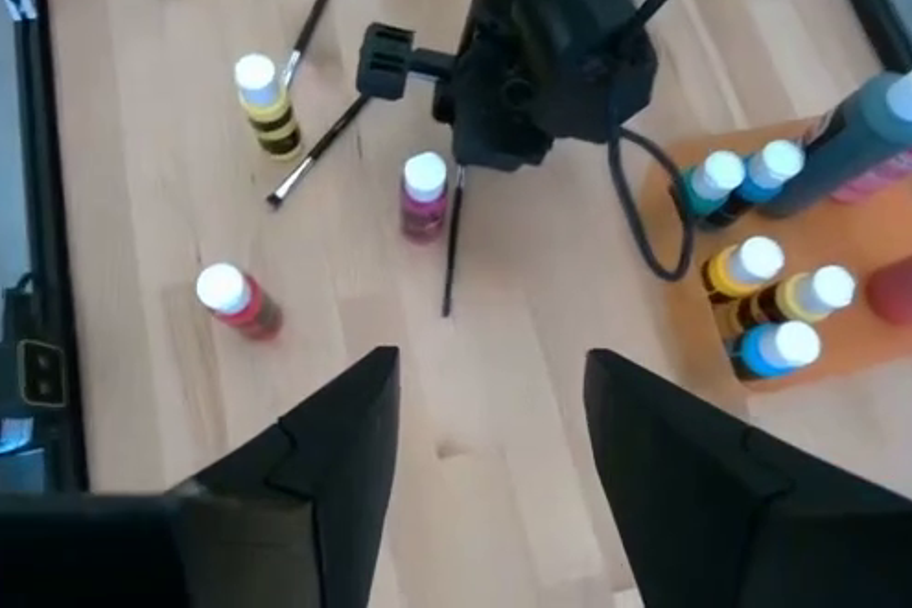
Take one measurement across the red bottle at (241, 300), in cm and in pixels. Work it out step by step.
Actual size: about 3.1 cm
Edges: (221, 320), (258, 284)
Size in pixels = sqrt((258 - 221)^2 + (320 - 284)^2) = 52 px
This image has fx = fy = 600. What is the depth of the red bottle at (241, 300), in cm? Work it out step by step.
Distance from the camera = focal length * actual size / size in pixels = 600 * 3.1 / 52 = 35.8 cm
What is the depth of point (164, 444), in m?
0.420
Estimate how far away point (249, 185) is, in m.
0.478
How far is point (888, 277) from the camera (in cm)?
45.8
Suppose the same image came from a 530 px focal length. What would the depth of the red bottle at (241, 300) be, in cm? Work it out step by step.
Distance from the camera = focal length * actual size / size in pixels = 530 * 3.1 / 52 = 31.6 cm
